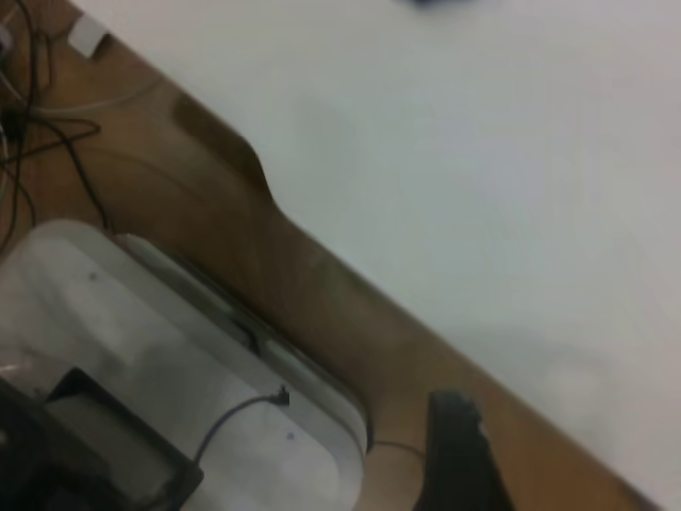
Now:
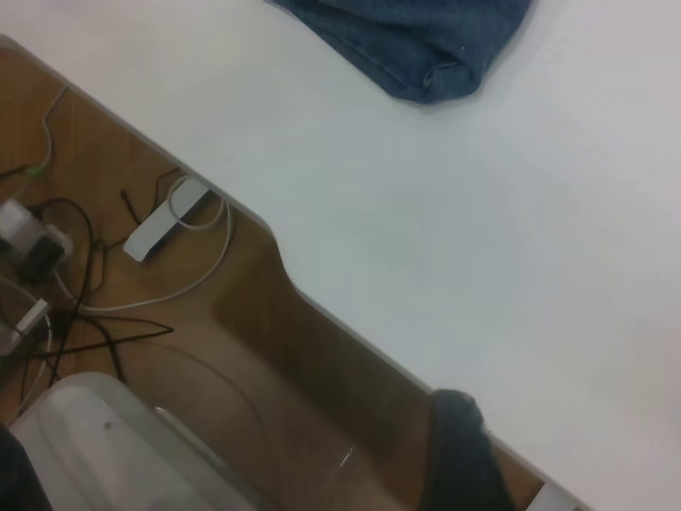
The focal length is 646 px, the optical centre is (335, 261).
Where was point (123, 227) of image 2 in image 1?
[64, 15]
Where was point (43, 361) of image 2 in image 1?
[3, 171]
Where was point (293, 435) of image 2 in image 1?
[264, 240]
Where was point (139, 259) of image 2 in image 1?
[88, 54]
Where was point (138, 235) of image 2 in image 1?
[83, 26]
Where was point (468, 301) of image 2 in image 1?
[452, 228]
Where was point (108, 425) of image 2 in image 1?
[93, 276]
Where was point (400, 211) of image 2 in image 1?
[388, 128]
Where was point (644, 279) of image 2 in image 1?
[621, 209]
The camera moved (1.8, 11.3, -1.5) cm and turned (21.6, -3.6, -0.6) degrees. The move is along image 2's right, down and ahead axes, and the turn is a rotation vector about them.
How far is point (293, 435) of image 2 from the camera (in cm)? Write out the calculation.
Same point in image 1: (264, 240)
Lens distortion: small
Without the rotation = (264, 240) rotated by (-21.6, 3.6, 0.6) degrees = (301, 492)
Shift in y = 492 - 435 = 57 px
Pixels from centre = 492 - 261 = 231 px
Depth = (focal length * move down - pixels from centre * move ahead) / shift = (646 * 11.3 - 231 * (-1.5)) / 57 = (7299.8 - (-346.5)) / 57 = 7646.3 / 57 = 134.1 cm
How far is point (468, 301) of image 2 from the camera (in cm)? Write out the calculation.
Same point in image 1: (452, 228)
Lens distortion: small
Without the rotation = (452, 228) rotated by (-21.6, 3.6, 0.6) degrees = (502, 482)
Shift in y = 482 - 301 = 181 px
Pixels from centre = 482 - 261 = 221 px
Depth = (focal length * move down - pixels from centre * move ahead) / shift = (646 * 11.3 - 221 * (-1.5)) / 181 = (7299.8 - (-331.5)) / 181 = 7631.3 / 181 = 42.2 cm
